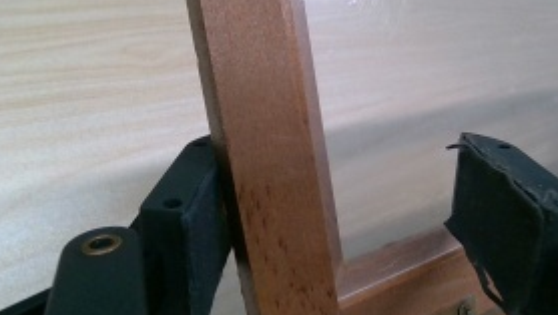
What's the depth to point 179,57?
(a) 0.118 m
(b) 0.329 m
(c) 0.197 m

(c) 0.197 m

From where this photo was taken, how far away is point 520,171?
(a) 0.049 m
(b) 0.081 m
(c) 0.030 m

(b) 0.081 m

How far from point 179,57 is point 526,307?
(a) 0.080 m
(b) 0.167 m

(b) 0.167 m

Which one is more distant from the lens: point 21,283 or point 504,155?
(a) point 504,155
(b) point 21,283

(b) point 21,283

